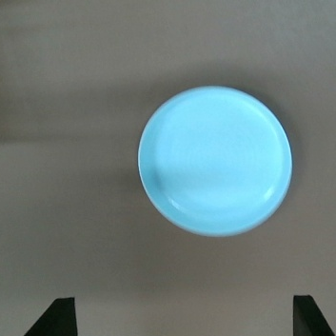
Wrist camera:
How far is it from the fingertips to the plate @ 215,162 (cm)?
30.3
